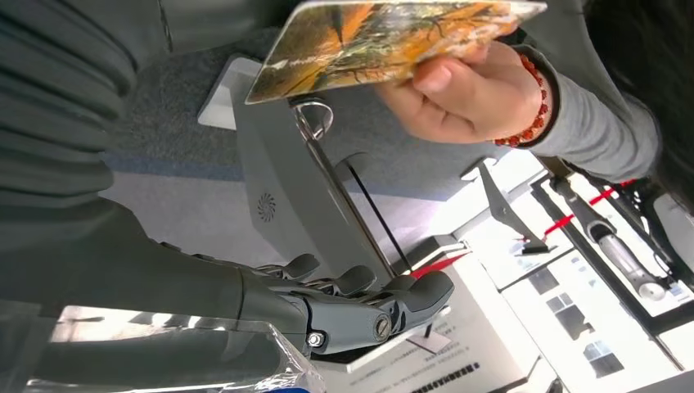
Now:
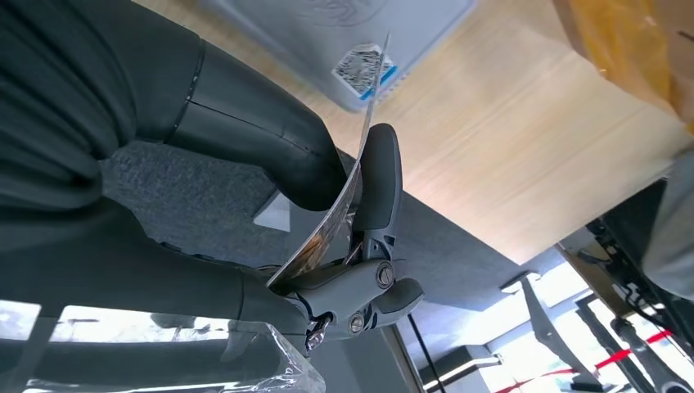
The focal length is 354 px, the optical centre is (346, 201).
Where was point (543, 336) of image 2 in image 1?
[499, 213]
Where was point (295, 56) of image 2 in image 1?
out of view
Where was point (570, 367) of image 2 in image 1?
[521, 236]
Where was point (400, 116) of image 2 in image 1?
out of view
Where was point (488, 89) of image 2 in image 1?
out of view
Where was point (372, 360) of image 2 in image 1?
[328, 228]
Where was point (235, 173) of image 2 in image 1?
[164, 67]
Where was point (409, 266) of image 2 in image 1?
[370, 160]
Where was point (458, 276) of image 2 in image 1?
[418, 167]
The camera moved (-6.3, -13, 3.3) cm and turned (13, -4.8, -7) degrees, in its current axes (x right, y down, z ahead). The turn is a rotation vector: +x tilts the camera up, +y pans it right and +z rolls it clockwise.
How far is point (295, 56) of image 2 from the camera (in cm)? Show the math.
Match in image 1: out of view, so can't triangulate
Depth by eye ≈ 14.3 cm
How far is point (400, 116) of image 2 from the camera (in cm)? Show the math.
Match in image 1: out of view, so can't triangulate
Depth by eye ≈ 22.8 cm
